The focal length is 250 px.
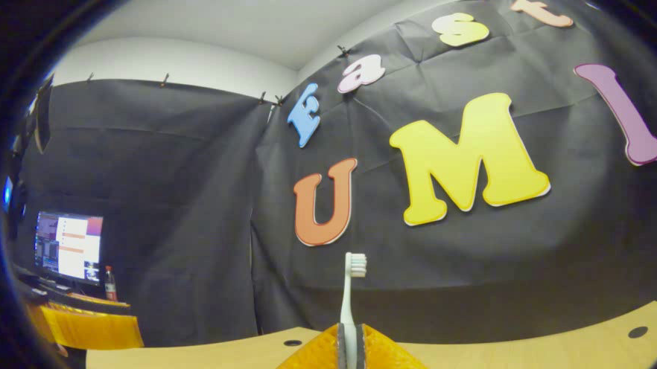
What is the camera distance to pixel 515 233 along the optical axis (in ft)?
1.173

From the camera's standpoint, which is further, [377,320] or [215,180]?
[215,180]

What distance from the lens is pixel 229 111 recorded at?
1.432 metres

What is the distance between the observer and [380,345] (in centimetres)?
9.4

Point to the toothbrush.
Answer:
[348, 296]

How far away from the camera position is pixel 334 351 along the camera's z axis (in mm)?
91

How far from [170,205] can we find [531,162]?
1336 millimetres

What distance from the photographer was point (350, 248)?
686 millimetres

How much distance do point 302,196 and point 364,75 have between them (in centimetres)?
65.4

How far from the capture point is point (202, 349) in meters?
0.481

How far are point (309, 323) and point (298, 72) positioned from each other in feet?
9.177

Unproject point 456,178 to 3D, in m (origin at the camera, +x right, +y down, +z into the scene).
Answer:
(0.297, -0.026, 0.505)

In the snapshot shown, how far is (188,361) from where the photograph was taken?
0.386 m

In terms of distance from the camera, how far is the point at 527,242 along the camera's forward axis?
1.089ft

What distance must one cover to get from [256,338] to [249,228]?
2.243 feet

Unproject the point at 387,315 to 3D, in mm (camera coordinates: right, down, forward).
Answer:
(145, 370, 503)

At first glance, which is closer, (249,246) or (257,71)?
(249,246)

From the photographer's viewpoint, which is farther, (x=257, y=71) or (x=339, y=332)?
(x=257, y=71)
